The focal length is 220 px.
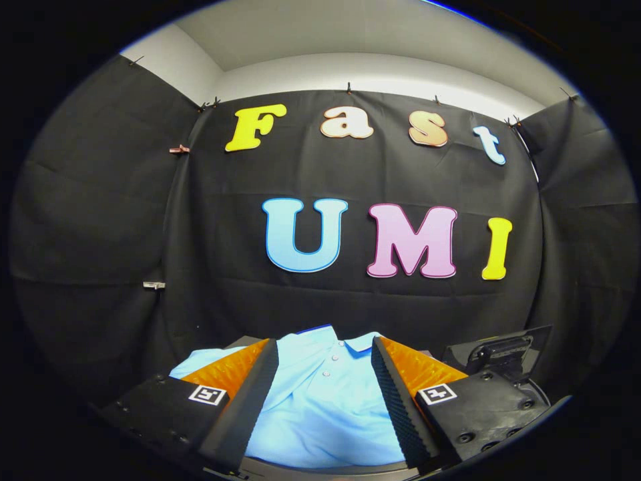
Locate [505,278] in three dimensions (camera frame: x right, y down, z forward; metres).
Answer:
(0.853, 0.192, 0.724)

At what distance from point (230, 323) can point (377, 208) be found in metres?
0.805

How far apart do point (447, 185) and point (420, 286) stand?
1.656ft

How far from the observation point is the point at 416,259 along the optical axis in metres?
0.784

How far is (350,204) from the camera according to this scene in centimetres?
82.8

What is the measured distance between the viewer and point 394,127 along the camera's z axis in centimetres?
84.6

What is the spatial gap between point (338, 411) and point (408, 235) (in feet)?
2.426

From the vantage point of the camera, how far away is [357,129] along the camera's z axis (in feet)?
2.821

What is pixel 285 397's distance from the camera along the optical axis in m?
0.199

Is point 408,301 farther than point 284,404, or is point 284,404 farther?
point 408,301

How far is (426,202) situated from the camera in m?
0.800

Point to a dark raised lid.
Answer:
[499,351]

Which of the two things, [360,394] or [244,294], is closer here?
[360,394]

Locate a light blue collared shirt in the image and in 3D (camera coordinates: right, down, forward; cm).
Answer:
(322, 408), at (0.0, 22.5, 18.3)

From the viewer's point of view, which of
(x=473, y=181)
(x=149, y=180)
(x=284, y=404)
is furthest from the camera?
(x=473, y=181)

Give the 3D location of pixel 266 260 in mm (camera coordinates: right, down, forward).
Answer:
(-208, 85, 815)

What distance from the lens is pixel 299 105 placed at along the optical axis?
34.96 inches

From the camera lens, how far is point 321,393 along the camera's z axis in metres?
0.205

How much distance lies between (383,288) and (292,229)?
433 millimetres
